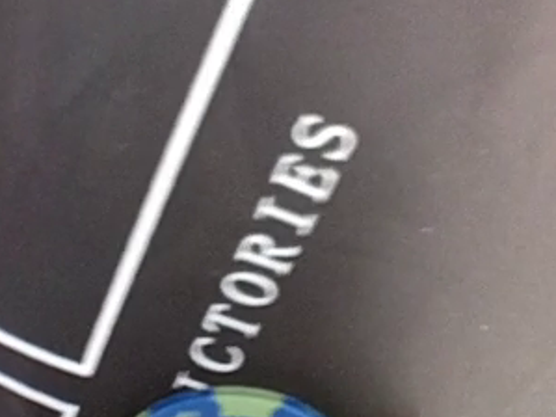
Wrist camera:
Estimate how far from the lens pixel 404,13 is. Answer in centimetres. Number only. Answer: 7.8
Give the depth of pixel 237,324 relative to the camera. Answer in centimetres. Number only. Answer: 8.8
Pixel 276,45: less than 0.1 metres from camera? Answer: Yes
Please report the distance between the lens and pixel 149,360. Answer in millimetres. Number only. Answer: 89
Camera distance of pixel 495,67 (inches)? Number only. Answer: 3.2
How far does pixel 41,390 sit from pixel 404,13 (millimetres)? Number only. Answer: 74
